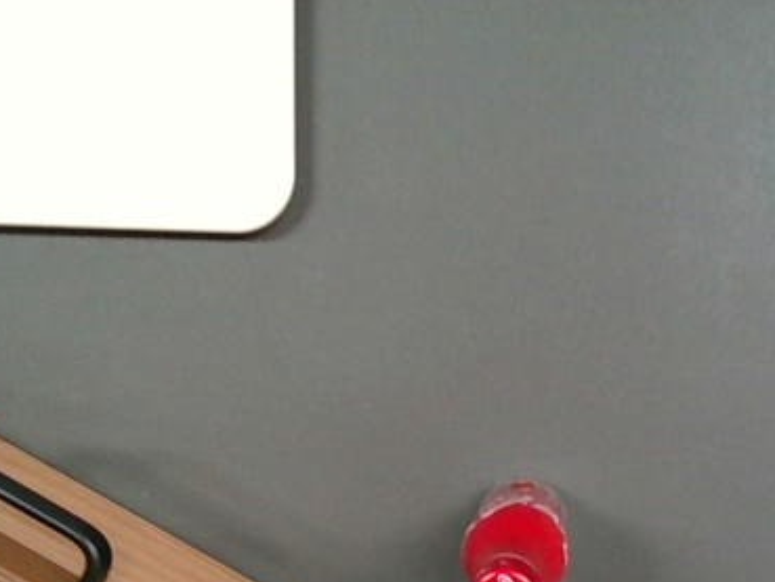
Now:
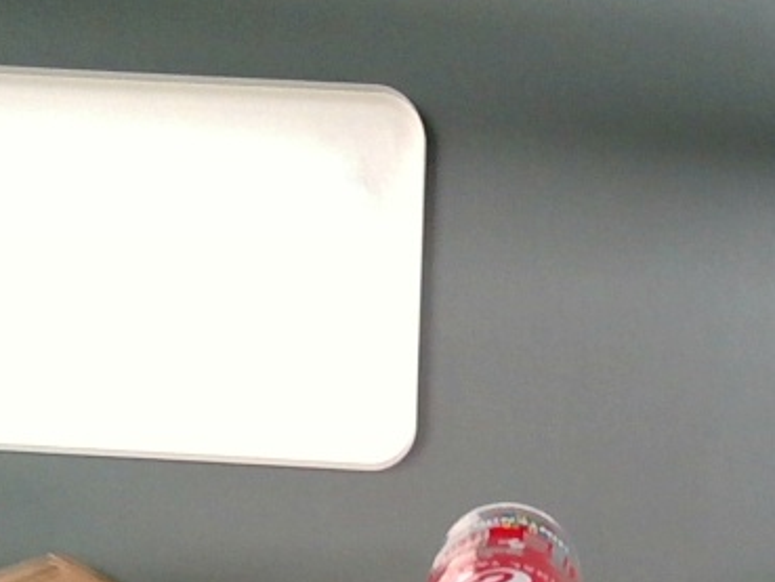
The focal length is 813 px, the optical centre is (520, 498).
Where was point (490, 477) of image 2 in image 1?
[394, 249]
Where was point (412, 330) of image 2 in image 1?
[289, 55]
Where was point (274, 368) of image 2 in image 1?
[115, 110]
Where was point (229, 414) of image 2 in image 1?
[62, 173]
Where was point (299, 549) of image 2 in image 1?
[156, 349]
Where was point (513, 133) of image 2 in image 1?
out of view
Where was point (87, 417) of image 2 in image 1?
out of view
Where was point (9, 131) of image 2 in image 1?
out of view
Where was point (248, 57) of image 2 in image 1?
out of view
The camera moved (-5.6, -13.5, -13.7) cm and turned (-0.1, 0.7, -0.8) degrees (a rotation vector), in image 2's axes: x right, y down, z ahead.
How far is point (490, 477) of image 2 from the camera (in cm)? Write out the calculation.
Match in image 1: (394, 249)
Lens distortion: small
Corrected for the turn = (394, 249) rotated by (0.1, -0.7, 0.8) degrees = (387, 245)
Disparity in y = 245 - 477 = -232 px
Pixels from centre = 245 - 498 = -253 px
Depth = (focal length × move down - pixels from centre × move ahead) / disparity = (813 × (-13.5) - (-253) × (-13.7)) / (-232) = (-10975.5 - 3466.1) / (-232) = -14441.6 / (-232) = 62.2 cm
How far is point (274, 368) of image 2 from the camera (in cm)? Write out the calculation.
Match in image 1: (115, 110)
Lens distortion: small
Corrected for the turn = (115, 110) rotated by (0.1, -0.7, 0.8) degrees = (108, 100)
Disparity in y = 100 - 368 = -268 px
Pixels from centre = 100 - 498 = -398 px
Depth = (focal length × move down - pixels from centre × move ahead) / disparity = (813 × (-13.5) - (-398) × (-13.7)) / (-268) = (-10975.5 - 5452.6) / (-268) = -16428.1 / (-268) = 61.3 cm
